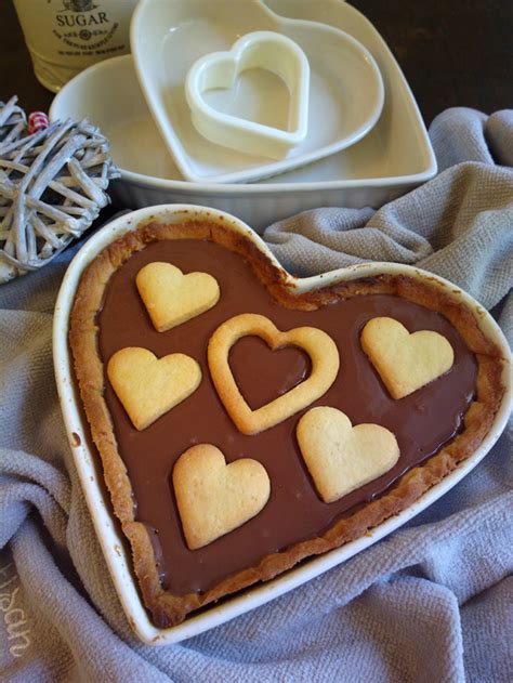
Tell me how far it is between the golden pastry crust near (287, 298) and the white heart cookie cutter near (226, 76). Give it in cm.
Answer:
19.2 cm
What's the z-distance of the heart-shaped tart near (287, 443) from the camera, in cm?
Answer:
50.2 cm
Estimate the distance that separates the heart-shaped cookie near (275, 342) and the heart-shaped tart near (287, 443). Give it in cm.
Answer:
5.4 cm
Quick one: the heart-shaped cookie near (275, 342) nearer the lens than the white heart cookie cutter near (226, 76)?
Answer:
Yep
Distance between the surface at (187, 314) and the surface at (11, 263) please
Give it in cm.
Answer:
9.5 cm
